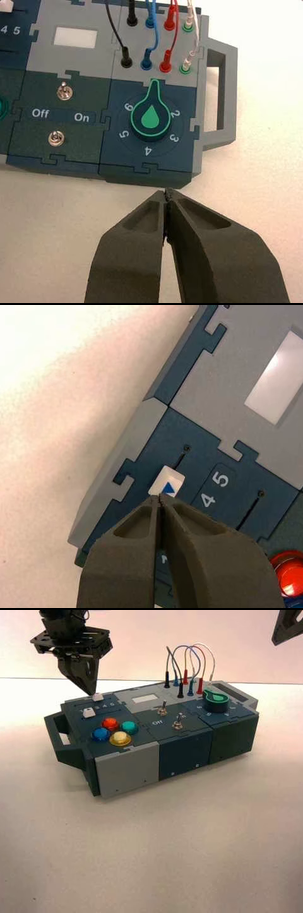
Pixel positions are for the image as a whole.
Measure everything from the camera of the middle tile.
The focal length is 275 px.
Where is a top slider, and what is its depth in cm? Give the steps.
Location: (167, 482)
Edge pixels: (156, 478), (177, 491)
Size in the image = sqrt((177 - 156)^2 + (491 - 478)^2) = 25 px
Physical size: about 1.4 cm
Depth = focal length * physical size / size in the image = 275 * 1.4 / 25 = 15.4 cm
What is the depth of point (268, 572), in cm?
7.0
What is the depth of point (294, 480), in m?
0.17
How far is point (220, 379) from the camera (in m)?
0.15
